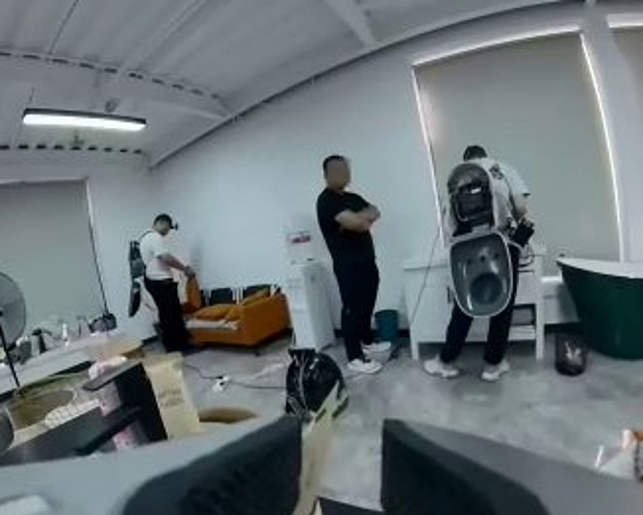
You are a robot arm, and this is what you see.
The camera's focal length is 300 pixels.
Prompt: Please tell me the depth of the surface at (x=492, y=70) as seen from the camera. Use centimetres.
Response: 222.7

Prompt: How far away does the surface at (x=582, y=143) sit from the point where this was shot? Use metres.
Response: 1.943

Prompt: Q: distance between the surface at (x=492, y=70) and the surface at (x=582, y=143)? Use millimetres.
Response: 1034

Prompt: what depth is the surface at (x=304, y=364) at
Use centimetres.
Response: 166.8

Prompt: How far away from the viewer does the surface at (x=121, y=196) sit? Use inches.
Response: 166.8

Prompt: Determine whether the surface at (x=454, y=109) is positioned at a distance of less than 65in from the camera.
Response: No

